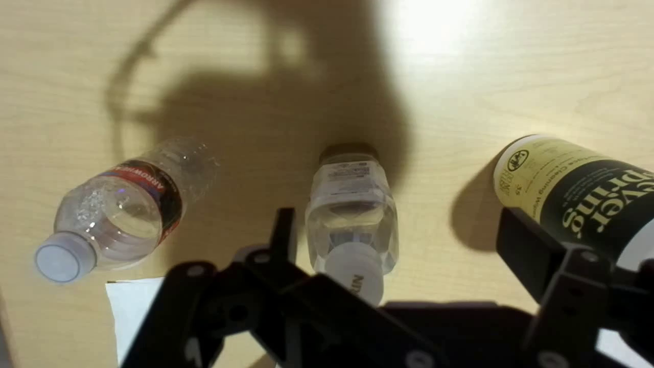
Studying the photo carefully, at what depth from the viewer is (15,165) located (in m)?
0.398

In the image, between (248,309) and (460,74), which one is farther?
(460,74)

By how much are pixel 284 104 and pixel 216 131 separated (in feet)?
0.247

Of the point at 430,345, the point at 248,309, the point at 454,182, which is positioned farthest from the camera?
the point at 454,182

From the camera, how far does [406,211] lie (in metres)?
0.405

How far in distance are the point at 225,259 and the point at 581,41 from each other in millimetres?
422

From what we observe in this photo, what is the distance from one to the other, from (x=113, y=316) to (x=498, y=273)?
461 mm

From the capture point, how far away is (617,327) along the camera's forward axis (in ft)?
0.380

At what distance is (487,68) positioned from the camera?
356 millimetres

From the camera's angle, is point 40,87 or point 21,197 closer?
point 40,87

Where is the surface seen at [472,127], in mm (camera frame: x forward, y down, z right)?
(374, -58, 142)

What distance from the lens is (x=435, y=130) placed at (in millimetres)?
376

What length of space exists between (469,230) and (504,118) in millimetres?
124

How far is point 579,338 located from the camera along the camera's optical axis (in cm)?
7.6

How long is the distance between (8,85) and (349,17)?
1.119 feet

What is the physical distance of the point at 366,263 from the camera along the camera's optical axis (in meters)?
0.190

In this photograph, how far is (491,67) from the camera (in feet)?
1.166

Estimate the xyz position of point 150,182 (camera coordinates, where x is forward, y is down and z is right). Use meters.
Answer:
(0.260, -0.002, -0.124)

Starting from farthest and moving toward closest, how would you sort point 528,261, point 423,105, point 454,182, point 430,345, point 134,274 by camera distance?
point 134,274, point 454,182, point 423,105, point 528,261, point 430,345

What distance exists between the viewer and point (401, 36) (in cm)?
34.9

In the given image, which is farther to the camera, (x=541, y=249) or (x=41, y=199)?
(x=41, y=199)

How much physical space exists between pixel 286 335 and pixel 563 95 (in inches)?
14.79

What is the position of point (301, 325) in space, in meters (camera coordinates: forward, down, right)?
(0.094, 0.035, -0.007)
